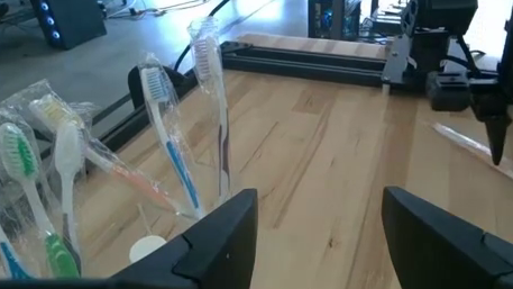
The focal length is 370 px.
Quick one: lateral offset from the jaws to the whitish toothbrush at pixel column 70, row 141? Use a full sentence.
The left/right gap between the gripper fingers and the whitish toothbrush at pixel column 70, row 141 measures 0.14 m to the left.

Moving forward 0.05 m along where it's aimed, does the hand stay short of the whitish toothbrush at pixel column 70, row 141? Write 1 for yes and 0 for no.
1

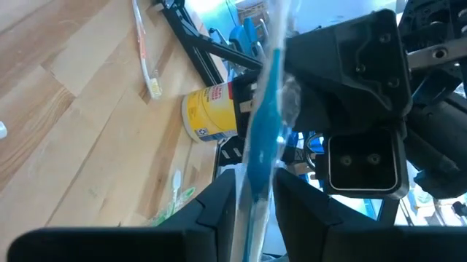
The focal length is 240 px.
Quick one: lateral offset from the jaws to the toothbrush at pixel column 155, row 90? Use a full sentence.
The left/right gap between the gripper fingers and the toothbrush at pixel column 155, row 90 measures 0.14 m to the left.

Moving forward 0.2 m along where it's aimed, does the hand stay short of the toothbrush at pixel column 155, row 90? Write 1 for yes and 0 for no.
1

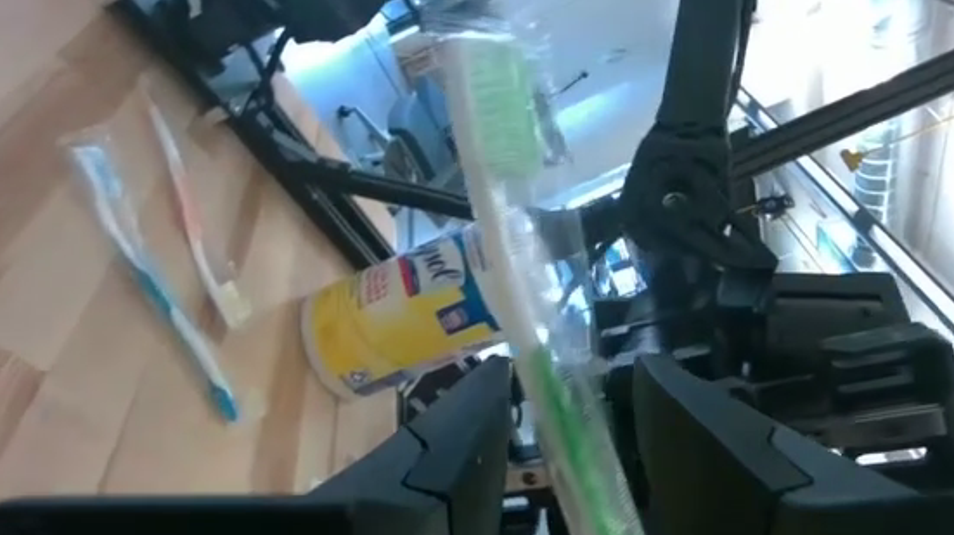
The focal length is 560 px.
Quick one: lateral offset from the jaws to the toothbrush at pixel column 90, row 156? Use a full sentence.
The left/right gap between the gripper fingers and the toothbrush at pixel column 90, row 156 measures 0.27 m to the left.

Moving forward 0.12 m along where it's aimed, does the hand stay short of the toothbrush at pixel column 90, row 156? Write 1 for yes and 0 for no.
1

